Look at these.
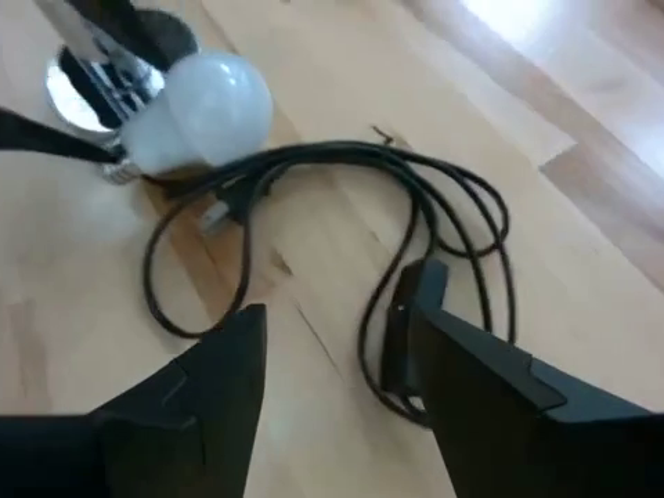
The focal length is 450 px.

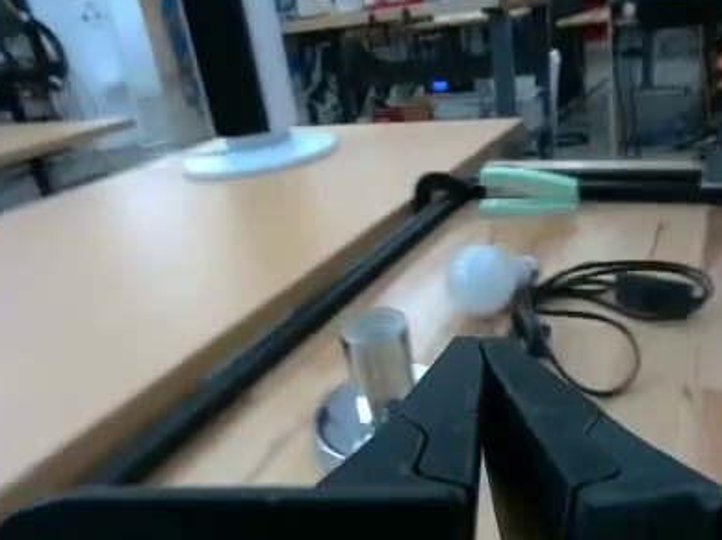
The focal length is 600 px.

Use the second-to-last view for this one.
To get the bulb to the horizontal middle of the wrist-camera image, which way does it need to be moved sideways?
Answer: Right.
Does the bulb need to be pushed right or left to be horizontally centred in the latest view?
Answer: Left.
